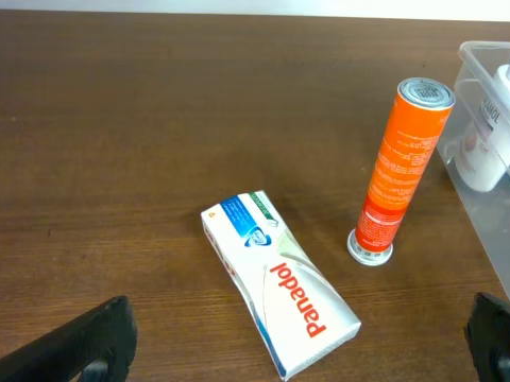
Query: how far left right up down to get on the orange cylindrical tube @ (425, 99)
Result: right by 0.057 meters / up by 0.040 meters
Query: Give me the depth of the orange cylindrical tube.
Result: 0.160 meters
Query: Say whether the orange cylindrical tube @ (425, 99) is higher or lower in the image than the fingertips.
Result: higher
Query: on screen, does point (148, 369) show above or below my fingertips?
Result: below
